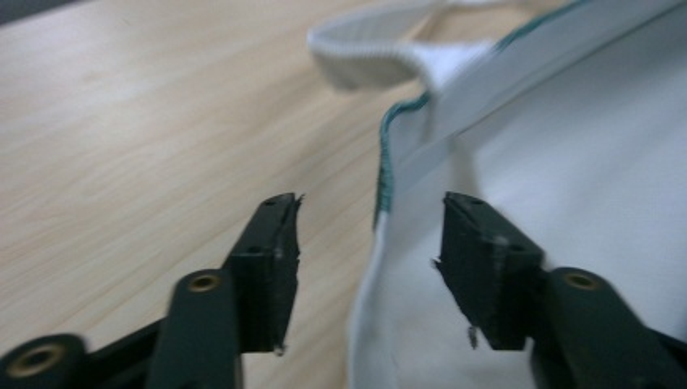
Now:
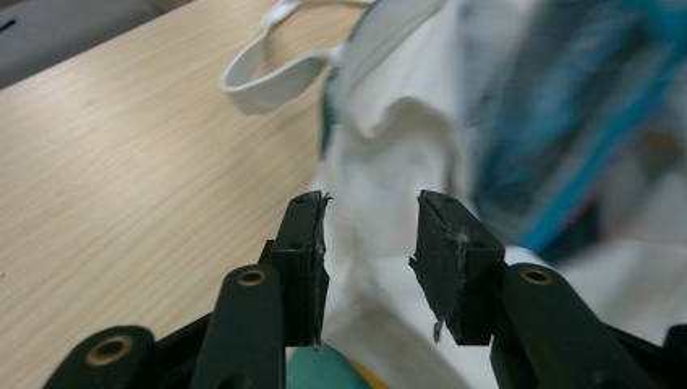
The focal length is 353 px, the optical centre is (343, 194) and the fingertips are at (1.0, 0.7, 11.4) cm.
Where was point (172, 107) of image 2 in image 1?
[204, 102]
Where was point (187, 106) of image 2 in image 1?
[225, 103]
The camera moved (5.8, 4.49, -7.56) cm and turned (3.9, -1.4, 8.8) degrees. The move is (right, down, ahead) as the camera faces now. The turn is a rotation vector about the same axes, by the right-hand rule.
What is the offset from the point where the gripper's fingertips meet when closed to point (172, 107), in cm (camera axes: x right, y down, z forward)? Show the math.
In image 1: (204, 102)
Lens distortion: small
Corrected for the turn = (204, 102) rotated by (-3.9, 1.4, -8.8) degrees = (205, 149)
Shift in y = 149 - 107 = 42 px
Pixels from centre = 149 - 194 = -45 px
Depth = (focal length × move down - pixels from centre × move ahead) / shift = (353 × 4.49 - (-45) × (-7.56)) / 42 = (1584.97 - 340.2) / 42 = 1244.77 / 42 = 29.6 cm
Right of the camera = (x - centre x) × depth / focal length = (172 - 343) × 29.6 / 353 = -14.3 cm
Down from the camera = (y - centre y) × depth / focal length = (107 - 194) × 29.6 / 353 = -7.3 cm
Offset = (right, down, depth) - fingertips = (-14.3, -7.3, 29.6) - (1.0, 0.7, 11.4) = (-15.3, -8.0, 18.2) cm
Between the fingers? no
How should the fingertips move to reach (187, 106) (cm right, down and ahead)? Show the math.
In image 1: (225, 103)
Lens distortion: small
Corrected for the turn = (225, 103) rotated by (-3.9, 1.4, -8.8) degrees = (226, 147)
Shift in y = 147 - 106 = 41 px
Pixels from centre = 147 - 194 = -47 px
Depth = (focal length × move down - pixels from centre × move ahead) / shift = (353 × 4.49 - (-47) × (-7.56)) / 41 = (1584.97 - 355.32) / 41 = 1229.65 / 41 = 30.0 cm
Right of the camera = (x - centre x) × depth / focal length = (187 - 343) × 30.0 / 353 = -13.3 cm
Down from the camera = (y - centre y) × depth / focal length = (106 - 194) × 30.0 / 353 = -7.5 cm
Offset = (right, down, depth) - fingertips = (-13.3, -7.5, 30.0) - (1.0, 0.7, 11.4) = (-14.3, -8.2, 18.6) cm
Between the fingers? no
